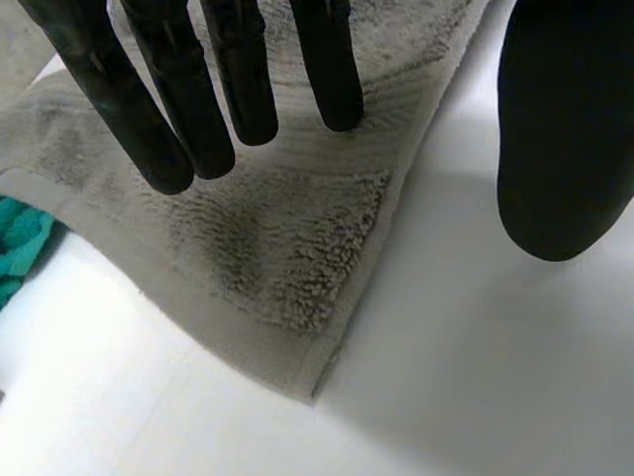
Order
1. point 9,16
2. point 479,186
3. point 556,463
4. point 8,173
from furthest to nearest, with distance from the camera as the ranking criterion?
point 9,16 → point 8,173 → point 479,186 → point 556,463

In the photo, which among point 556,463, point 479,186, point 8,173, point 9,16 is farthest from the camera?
point 9,16

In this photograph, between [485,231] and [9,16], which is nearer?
[485,231]

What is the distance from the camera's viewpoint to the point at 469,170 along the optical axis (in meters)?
0.17

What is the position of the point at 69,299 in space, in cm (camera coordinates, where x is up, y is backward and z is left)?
(-2.9, -23.5, 11.6)

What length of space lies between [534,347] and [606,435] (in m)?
0.03

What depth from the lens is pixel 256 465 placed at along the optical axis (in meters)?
0.15

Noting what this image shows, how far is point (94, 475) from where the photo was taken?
0.564 feet

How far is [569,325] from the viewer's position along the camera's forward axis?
0.13m

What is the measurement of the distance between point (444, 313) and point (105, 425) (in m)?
0.13

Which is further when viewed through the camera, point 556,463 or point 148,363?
point 148,363

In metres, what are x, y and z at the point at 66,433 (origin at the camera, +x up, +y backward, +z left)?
(-0.073, -0.188, 0.094)

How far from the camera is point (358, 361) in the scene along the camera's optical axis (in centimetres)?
15.3

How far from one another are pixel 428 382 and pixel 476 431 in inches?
0.70

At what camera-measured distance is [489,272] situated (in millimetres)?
150

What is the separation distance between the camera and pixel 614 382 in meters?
0.12

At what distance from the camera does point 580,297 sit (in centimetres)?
13.6

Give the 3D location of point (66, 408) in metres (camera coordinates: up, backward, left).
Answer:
(-0.067, -0.196, 0.098)

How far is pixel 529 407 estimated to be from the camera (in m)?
0.13

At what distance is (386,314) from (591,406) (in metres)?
0.06

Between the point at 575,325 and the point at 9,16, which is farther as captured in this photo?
the point at 9,16

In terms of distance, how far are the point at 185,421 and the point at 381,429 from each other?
69mm

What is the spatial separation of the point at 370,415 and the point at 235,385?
0.05 metres
